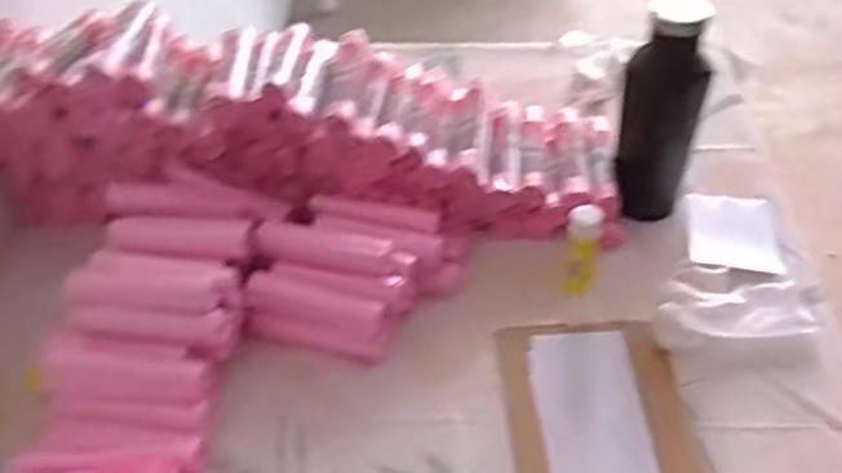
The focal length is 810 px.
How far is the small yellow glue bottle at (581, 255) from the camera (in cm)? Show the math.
Endpoints: (587, 204), (578, 295)
Real span ~ 7.9 cm
Apparent span = sqrt((587 - 578)**2 + (295 - 204)**2) = 91 px
Distance = focal length * real span / apparent span = 810 * 7.9 / 91 = 70.3 cm
